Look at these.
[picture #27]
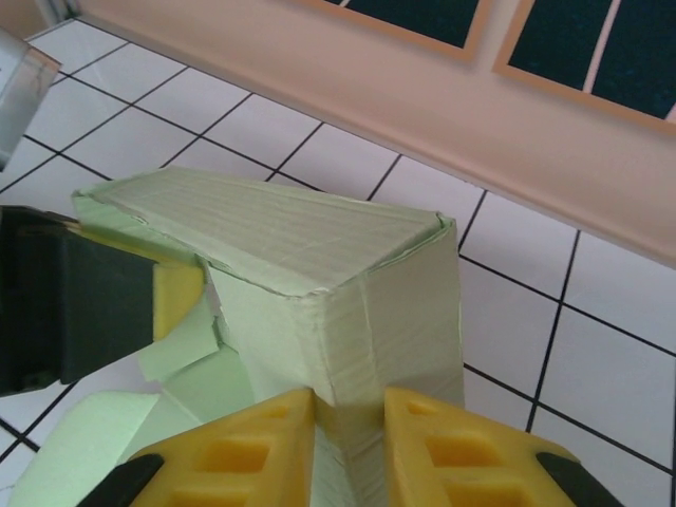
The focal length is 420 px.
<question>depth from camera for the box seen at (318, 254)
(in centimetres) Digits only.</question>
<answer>8.9</answer>
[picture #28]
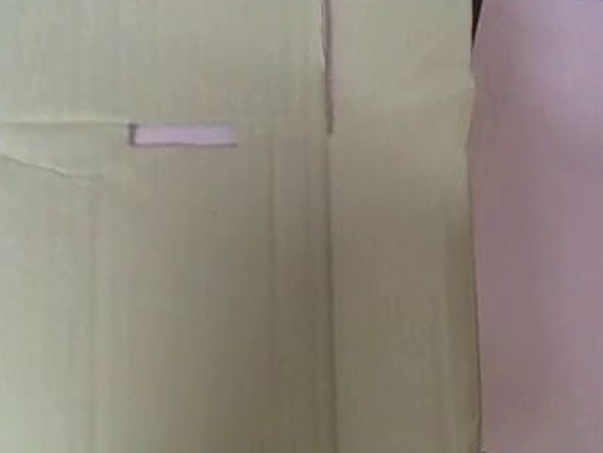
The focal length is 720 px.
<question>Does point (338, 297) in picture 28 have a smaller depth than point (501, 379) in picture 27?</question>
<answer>yes</answer>
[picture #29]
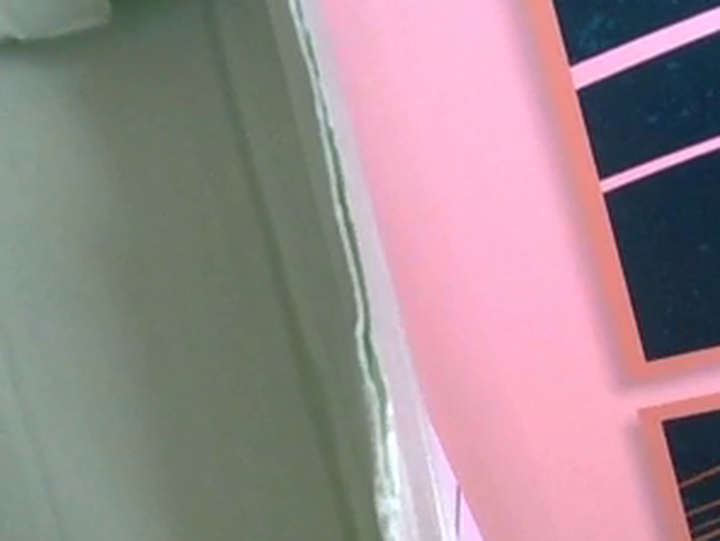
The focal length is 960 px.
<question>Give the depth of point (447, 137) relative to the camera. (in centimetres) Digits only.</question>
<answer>43.8</answer>
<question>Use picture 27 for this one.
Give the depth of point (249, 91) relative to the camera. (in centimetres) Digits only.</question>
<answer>51.3</answer>
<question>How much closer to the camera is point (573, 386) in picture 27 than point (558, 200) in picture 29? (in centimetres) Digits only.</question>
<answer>12.6</answer>
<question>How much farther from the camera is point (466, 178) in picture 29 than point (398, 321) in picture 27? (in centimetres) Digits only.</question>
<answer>35.8</answer>
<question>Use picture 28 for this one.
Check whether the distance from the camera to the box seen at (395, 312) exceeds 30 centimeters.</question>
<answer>no</answer>
